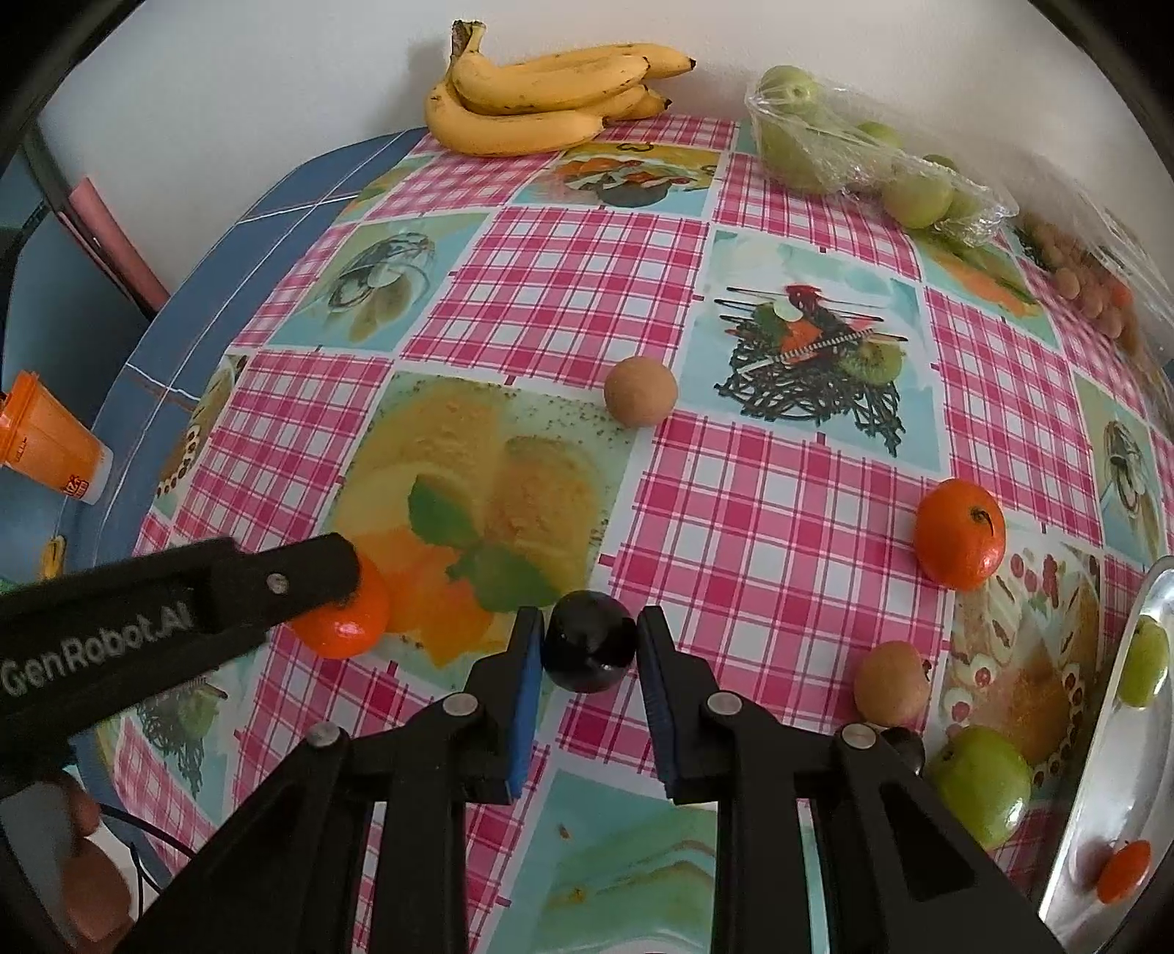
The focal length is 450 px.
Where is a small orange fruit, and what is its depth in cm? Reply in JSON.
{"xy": [960, 531], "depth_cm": 10.6}
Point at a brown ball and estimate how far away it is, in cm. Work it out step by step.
Pixel: (637, 389)
Edges: (604, 394), (677, 388)
Size in pixels = √((677 − 604)² + (394 − 388)²) = 73 px
True size ≈ 2.6 cm
Distance from the camera = focal length × true size / size in pixels = 450 × 2.6 / 73 = 16.0 cm
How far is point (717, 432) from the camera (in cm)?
16.0
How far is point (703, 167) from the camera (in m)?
0.236
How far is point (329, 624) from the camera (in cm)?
12.3
